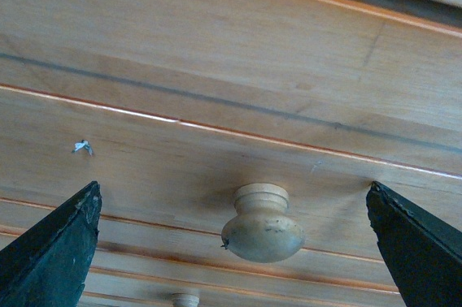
Operator here: in the gripper camera, should I jog up or down to aim at the drawer seen at (x=186, y=105)?
Answer:
up
sideways move needed to align with the drawer seen at (x=186, y=105)? I need it in centimeters.
Answer:
left: 1.2 centimeters
From the camera, how far is the drawer seen at (x=186, y=105)? I need it in centimeters.
Answer:
8.2 centimeters
